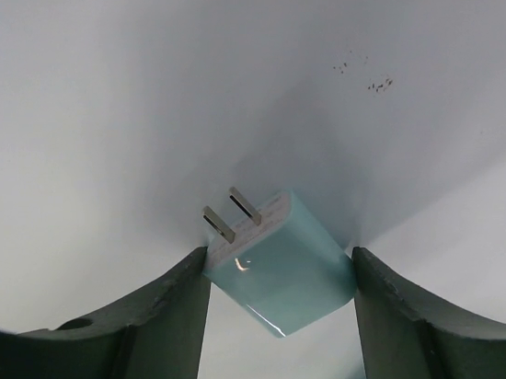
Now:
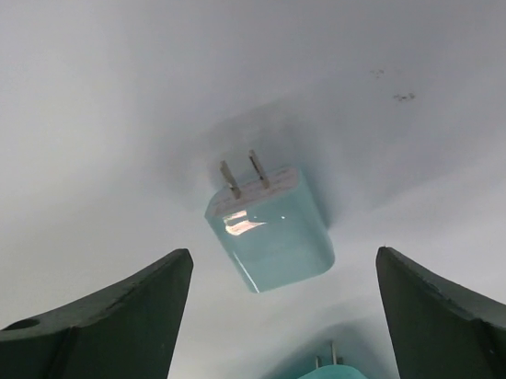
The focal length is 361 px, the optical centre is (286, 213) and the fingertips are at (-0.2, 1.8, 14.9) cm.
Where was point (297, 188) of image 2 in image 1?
[289, 217]
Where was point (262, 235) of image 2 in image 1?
[266, 276]
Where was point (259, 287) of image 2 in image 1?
[284, 330]
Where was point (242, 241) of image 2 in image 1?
[247, 287]
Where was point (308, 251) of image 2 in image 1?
[322, 283]
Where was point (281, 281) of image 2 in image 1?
[303, 320]
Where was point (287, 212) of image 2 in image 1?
[285, 246]
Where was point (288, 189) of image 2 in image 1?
[280, 222]
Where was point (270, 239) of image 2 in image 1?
[276, 279]
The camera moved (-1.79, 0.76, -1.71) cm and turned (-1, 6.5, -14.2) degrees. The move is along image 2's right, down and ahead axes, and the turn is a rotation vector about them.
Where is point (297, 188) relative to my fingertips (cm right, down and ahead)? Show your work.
Same point in image 1: (289, 217)
Lens distortion: small
With the camera's turn undone = (289, 217) rotated by (1, -6.5, 14.2) degrees = (248, 206)
Disparity in x = 248 − 297 = -49 px
Pixels from centre = 248 − 286 = -38 px
Depth = (focal length × move right − pixels from centre × move ahead) / disparity = (361 × (-1.79) − (-38) × (-1.71)) / (-49) = (-646.19 − 64.98) / (-49) = -711.17 / (-49) = 14.5 cm
Right of the camera = (x − centre x) × depth / focal length = (297 − 286) × 14.5 / 361 = 0.4 cm
Down from the camera = (y − centre y) × depth / focal length = (188 − 213) × 14.5 / 361 = -1.0 cm
Offset = (right, down, depth) − fingertips = (0.4, -1.0, 14.5) − (-0.2, 1.8, 14.9) = (0.6, -2.8, -0.4) cm
Is that point where the fingertips would close? no
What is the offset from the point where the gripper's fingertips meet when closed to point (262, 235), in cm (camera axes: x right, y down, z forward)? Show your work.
Same point in image 1: (266, 276)
Lens distortion: small
With the camera's turn undone = (266, 276) rotated by (1, -6.5, 14.2) degrees = (211, 258)
Disparity in x = 211 − 262 = -51 px
Pixels from centre = 211 − 286 = -75 px
Depth = (focal length × move right − pixels from centre × move ahead) / disparity = (361 × (-1.79) − (-75) × (-1.71)) / (-51) = (-646.19 − 128.25) / (-51) = -774.44 / (-51) = 15.2 cm
Right of the camera = (x − centre x) × depth / focal length = (262 − 286) × 15.2 / 361 = -1.0 cm
Down from the camera = (y − centre y) × depth / focal length = (235 − 213) × 15.2 / 361 = 0.9 cm
Offset = (right, down, depth) − fingertips = (-1.0, 0.9, 15.2) − (-0.2, 1.8, 14.9) = (-0.8, -0.9, 0.3) cm
Is that point where the fingertips would close? maybe
